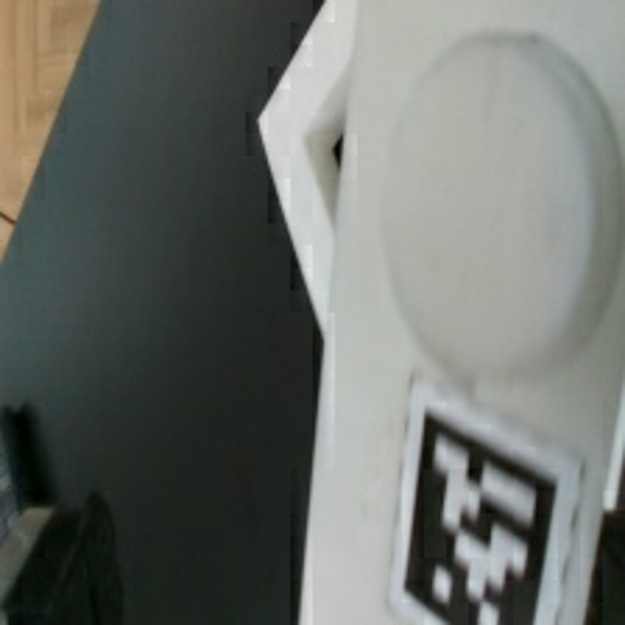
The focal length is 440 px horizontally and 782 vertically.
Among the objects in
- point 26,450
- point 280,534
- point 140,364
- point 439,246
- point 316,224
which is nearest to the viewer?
point 439,246

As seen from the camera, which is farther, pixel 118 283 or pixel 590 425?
pixel 118 283

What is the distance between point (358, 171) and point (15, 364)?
0.45m

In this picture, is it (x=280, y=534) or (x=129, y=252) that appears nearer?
(x=280, y=534)

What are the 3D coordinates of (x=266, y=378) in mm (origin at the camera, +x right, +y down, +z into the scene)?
(-30, 24, 264)

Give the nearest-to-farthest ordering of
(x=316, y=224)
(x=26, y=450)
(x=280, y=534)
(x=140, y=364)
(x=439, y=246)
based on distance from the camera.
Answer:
(x=439, y=246), (x=316, y=224), (x=280, y=534), (x=140, y=364), (x=26, y=450)

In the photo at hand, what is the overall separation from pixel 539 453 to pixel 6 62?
7.594 ft

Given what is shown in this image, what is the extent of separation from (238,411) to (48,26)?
183.6cm

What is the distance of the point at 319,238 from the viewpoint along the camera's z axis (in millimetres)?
205

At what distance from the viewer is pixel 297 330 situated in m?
0.25

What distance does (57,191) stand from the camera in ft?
1.21

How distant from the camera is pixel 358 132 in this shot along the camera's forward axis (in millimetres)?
78

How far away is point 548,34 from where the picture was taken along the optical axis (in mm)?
63

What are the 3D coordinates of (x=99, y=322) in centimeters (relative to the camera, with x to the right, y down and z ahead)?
(-17.1, 0.6, 34.7)

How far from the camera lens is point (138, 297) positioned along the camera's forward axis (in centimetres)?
32.2

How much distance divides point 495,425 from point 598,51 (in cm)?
3.3

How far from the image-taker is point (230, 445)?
0.925 feet

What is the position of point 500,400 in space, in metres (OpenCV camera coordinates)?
(0.029, 0.008, 0.069)

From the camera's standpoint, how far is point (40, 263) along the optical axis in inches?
15.24

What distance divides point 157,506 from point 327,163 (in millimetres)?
201

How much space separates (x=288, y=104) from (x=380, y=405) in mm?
148

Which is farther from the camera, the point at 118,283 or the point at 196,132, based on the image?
the point at 118,283

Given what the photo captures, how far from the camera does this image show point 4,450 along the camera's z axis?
405mm
